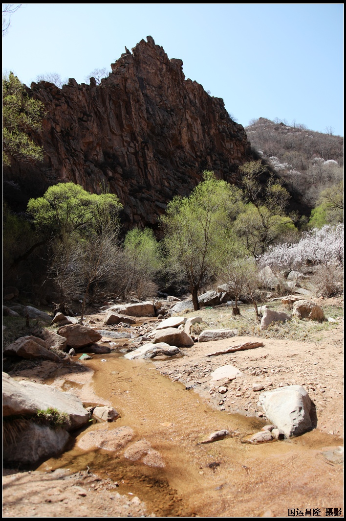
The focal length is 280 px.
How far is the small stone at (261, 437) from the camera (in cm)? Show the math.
Opposite edges: (247, 440), (272, 436)
True size ~ 33.5 cm
Size in pixels = sqrt((272 - 247)**2 + (440 - 436)**2) = 25 px
Depth = focal length * true size / size in pixels = 280 * 33.5 / 25 = 375.2 cm
